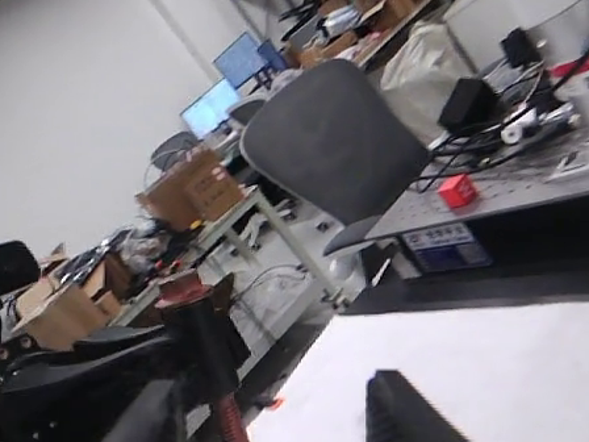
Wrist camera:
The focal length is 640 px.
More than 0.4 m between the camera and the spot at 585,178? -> Yep
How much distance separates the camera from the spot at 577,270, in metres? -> 0.692 m
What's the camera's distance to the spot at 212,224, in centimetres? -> 258.5 cm
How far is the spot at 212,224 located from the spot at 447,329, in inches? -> 75.4 in
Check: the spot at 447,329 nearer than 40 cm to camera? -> Nope
